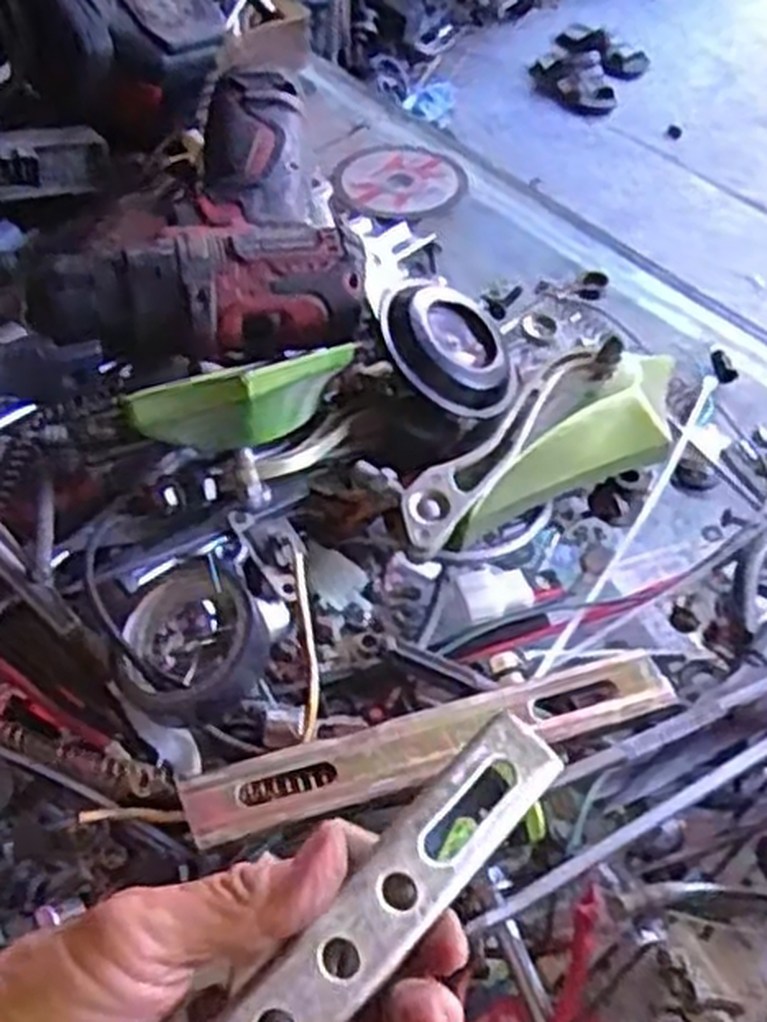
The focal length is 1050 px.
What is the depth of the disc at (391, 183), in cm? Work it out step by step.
Endpoints: (330, 180), (467, 185)
True span ≈ 8.0 cm
Apparent span = √((467 - 330)² + (185 - 180)²) = 137 px
Distance from the camera = focal length · true span / apparent span = 1050 · 8.0 / 137 = 61.3 cm
